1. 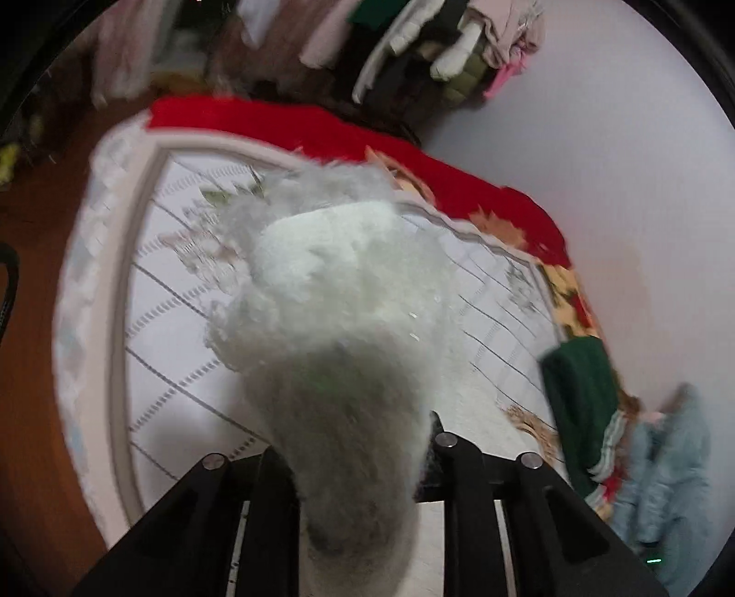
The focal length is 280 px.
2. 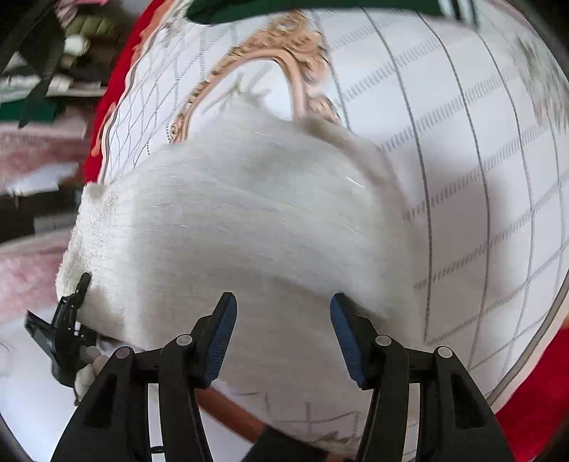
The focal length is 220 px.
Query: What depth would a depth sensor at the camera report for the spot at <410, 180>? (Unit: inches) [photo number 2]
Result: 5.3 inches.
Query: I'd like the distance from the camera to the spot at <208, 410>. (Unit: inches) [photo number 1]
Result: 6.2 inches.
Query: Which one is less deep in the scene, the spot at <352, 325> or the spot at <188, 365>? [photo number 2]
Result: The spot at <188, 365>.
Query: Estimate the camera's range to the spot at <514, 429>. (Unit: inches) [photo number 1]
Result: 12.5 inches.
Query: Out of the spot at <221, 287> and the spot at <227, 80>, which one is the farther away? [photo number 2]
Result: The spot at <227, 80>.
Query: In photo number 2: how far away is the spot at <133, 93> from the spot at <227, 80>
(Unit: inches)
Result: 11.4 inches.
